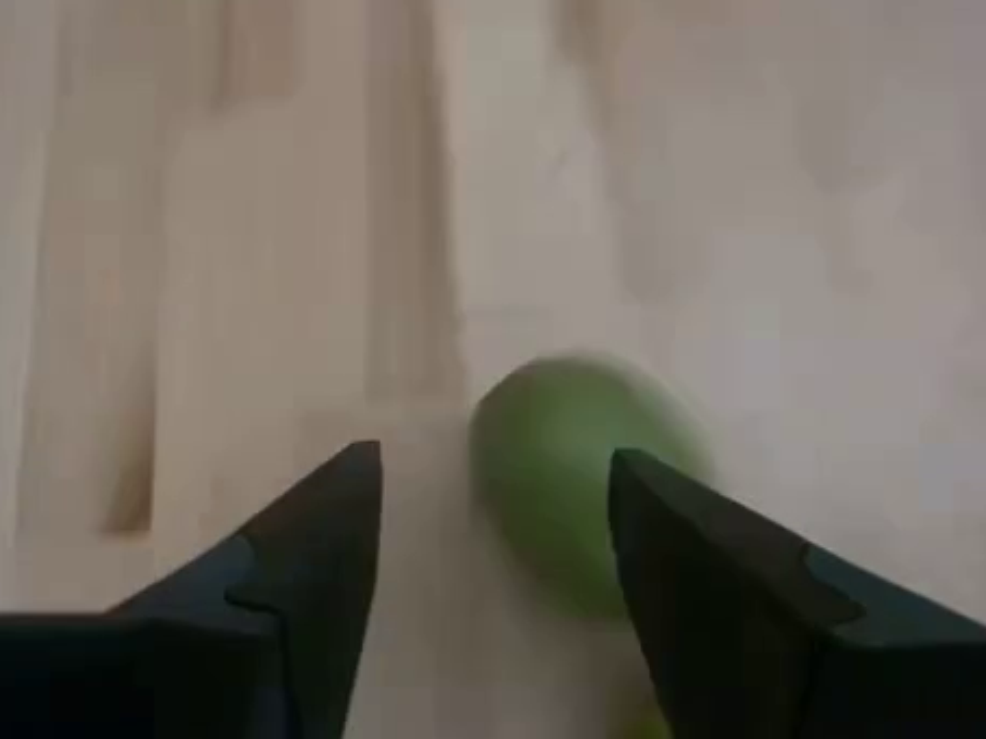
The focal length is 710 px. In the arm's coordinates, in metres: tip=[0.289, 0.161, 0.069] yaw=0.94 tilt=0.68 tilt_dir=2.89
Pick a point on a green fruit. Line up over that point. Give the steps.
Green fruit: pixel (574, 409)
Going straight down, the gripper lands at: (540, 489)
Error right in the picture ≈ 0.008 m
Error up in the picture ≈ 0.016 m
Picture right, in the arm's axes = (cos(yaw), sin(yaw)) = (cos(0.94), sin(0.94)) = (0.590, 0.808)
Picture up, in the arm's axes = (-sin(yaw), cos(yaw)) = (-0.808, 0.590)
Move = error right × picture right + error up × picture up = 0.008 × (0.590, 0.808) + 0.016 × (-0.808, 0.590) = (-0.008, 0.016) m
New position = tip + move = (0.289, 0.161) + (-0.008, 0.016) = (0.281, 0.177) m
Length of the move = √((-0.008)² + 0.016²) = 0.018 m
Lined up already (within 0.02 m)? 0.018 < 0.02, so yes
